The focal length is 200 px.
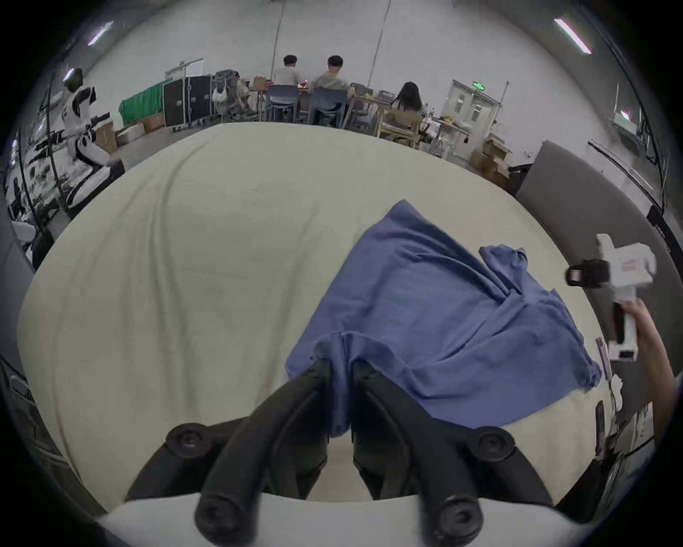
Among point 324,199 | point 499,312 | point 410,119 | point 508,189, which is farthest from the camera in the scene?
point 508,189

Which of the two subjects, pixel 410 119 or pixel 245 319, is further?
pixel 410 119

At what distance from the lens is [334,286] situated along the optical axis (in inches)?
9.53

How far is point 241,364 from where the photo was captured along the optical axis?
0.536ft

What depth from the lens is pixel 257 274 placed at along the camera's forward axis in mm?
232

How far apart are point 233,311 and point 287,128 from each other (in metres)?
1.014

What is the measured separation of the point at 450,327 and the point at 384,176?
0.450 metres

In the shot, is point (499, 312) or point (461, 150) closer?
point (499, 312)

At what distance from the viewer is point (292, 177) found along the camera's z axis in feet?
1.367

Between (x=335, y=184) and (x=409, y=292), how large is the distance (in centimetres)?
30.0

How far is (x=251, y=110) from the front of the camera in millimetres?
2822

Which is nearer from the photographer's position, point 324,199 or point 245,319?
point 245,319

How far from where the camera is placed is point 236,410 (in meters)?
0.135

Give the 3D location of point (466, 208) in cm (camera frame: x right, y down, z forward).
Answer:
(37.8, -20.0, 51.7)

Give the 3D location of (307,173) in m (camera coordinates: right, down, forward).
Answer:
(-0.081, -0.241, 0.442)

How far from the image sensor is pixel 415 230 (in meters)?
0.335

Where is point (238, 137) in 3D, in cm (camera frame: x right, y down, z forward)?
(-41.9, -55.7, 63.2)

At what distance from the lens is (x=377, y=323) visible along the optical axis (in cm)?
21.9

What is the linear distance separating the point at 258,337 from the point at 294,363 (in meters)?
0.045

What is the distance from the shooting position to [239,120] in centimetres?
278.6

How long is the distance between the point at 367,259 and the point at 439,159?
105.0cm

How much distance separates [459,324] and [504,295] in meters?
0.135

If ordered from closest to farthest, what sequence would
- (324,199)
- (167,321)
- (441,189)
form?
(167,321) → (324,199) → (441,189)
